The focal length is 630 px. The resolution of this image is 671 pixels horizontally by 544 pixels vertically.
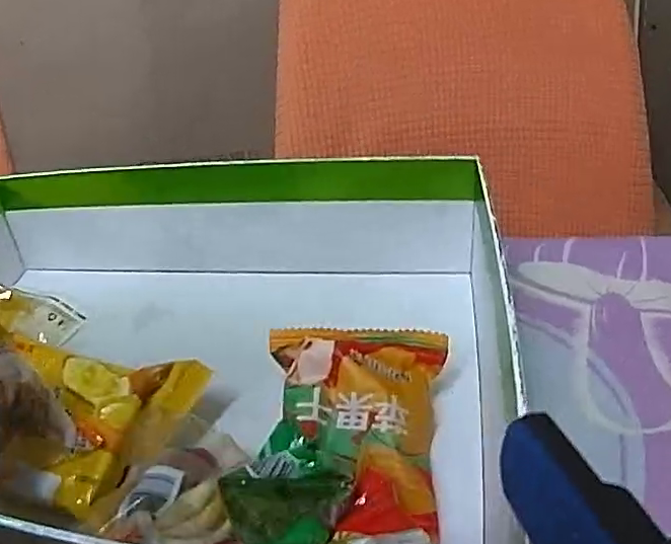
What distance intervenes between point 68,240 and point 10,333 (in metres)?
0.105

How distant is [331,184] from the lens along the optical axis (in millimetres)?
304

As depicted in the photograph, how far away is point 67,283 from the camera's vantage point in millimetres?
347

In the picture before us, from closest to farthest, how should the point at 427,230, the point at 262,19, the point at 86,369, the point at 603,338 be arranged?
1. the point at 86,369
2. the point at 603,338
3. the point at 427,230
4. the point at 262,19

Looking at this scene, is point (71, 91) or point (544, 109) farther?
point (71, 91)

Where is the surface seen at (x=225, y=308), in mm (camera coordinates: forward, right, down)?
(321, -57, 19)

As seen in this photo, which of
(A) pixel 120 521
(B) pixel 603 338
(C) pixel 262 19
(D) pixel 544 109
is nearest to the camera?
(A) pixel 120 521

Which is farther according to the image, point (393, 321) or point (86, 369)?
point (393, 321)

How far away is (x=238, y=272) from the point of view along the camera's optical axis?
342 mm

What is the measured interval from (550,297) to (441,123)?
0.970 ft

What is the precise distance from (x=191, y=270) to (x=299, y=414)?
0.485 feet

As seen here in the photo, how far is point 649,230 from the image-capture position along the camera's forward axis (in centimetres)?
56.9

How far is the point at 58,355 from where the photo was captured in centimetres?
24.0

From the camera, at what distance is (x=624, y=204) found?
560 mm

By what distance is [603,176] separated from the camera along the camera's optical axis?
55.6 centimetres

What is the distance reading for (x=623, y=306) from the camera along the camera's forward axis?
295mm

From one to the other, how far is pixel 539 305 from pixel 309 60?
1.156 feet

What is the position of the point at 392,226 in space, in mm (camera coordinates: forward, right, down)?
(314, 29, -23)

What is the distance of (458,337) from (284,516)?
0.478 feet

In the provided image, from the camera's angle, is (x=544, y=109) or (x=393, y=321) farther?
(x=544, y=109)

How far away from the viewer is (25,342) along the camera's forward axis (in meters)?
0.247

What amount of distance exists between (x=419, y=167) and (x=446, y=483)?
0.146 meters

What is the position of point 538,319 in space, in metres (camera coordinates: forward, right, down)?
(0.294, 0.100, 0.024)
